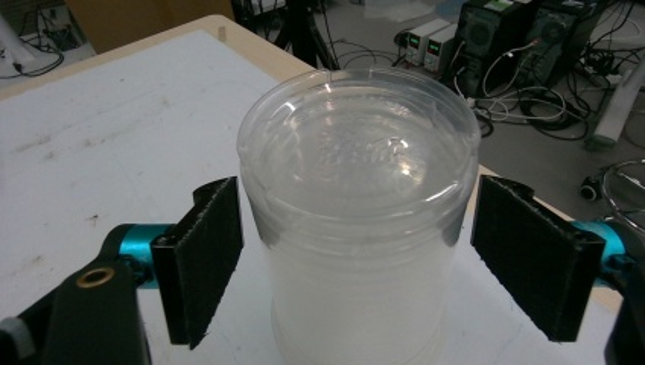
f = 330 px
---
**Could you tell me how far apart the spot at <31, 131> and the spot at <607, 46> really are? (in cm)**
~211.1 cm

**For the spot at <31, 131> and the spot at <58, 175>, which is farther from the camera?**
the spot at <31, 131>

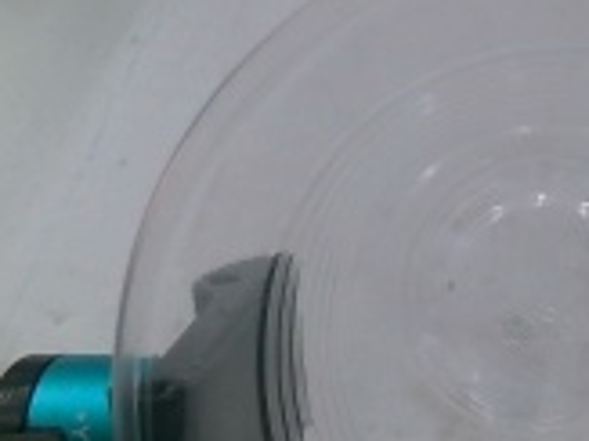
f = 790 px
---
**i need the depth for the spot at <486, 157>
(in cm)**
~12.4 cm

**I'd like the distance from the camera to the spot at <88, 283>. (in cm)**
~23.7 cm

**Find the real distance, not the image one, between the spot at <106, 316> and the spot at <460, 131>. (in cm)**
~13.7 cm

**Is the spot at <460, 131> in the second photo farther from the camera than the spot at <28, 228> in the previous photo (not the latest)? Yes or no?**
no

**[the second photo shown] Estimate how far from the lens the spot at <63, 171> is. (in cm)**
~26.2 cm

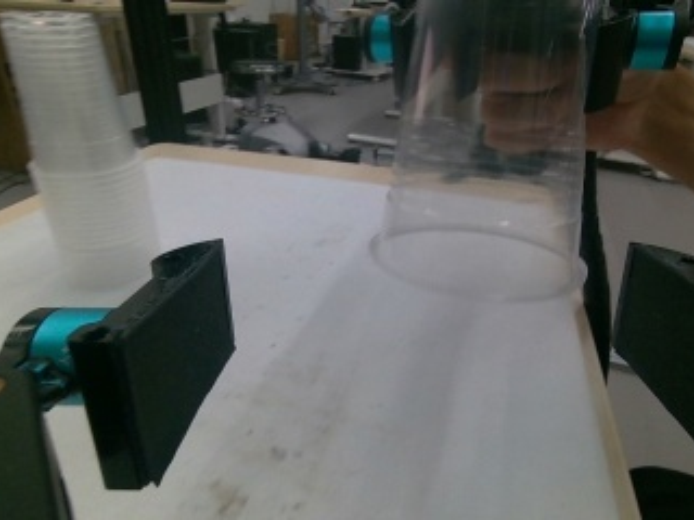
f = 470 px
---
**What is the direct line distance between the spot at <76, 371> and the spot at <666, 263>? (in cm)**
~10.0 cm

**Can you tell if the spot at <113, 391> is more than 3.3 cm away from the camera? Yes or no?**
yes

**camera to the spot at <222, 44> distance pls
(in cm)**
~330.3 cm

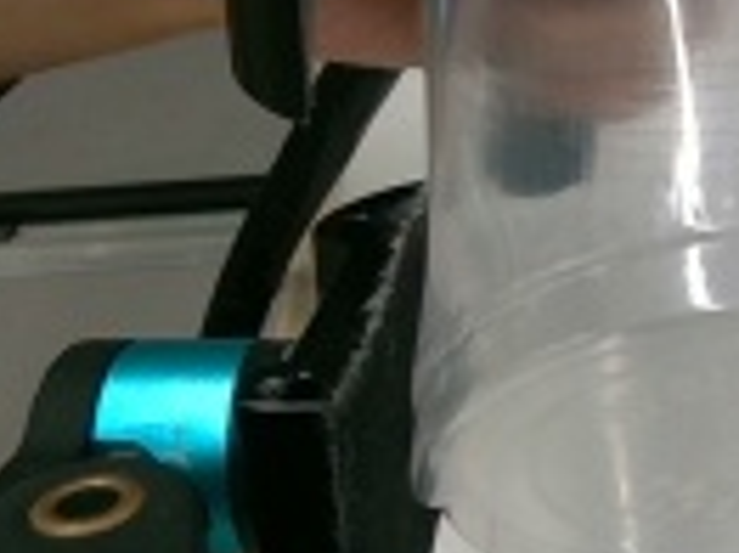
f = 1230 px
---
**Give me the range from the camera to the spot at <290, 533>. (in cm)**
~7.6 cm

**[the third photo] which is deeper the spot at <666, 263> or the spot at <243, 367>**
the spot at <243, 367>

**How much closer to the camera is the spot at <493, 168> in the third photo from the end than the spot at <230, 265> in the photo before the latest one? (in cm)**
27.9 cm

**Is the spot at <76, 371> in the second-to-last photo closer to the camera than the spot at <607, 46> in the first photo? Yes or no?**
yes

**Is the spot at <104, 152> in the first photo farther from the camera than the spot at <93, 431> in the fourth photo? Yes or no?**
yes

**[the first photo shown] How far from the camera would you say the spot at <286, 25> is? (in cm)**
~133.7 cm

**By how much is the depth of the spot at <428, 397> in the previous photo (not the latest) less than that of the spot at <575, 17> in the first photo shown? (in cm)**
86.4 cm

